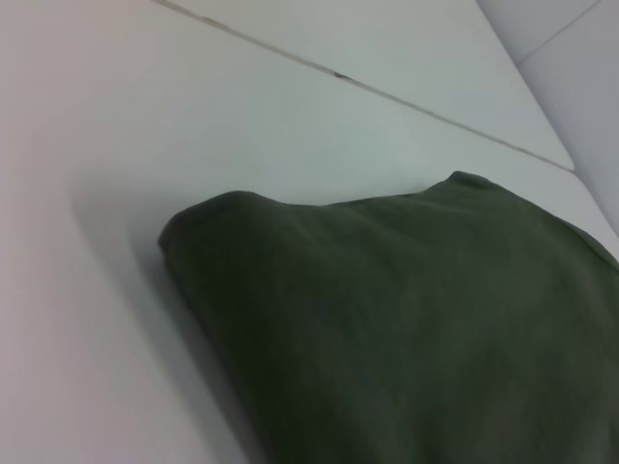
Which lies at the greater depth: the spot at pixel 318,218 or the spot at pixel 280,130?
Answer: the spot at pixel 280,130
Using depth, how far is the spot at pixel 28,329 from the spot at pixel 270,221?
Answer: 3.1 in
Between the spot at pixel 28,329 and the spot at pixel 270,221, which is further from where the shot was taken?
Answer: the spot at pixel 270,221
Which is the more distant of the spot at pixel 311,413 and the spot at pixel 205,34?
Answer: the spot at pixel 205,34
